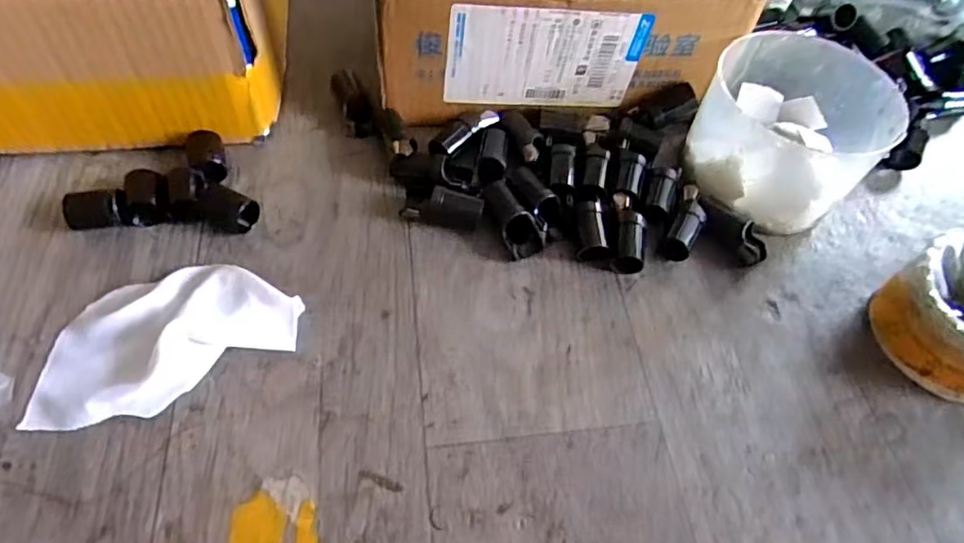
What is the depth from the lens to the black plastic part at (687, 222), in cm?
38.6
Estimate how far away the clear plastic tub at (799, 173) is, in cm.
40.3
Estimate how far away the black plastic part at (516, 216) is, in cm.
38.1
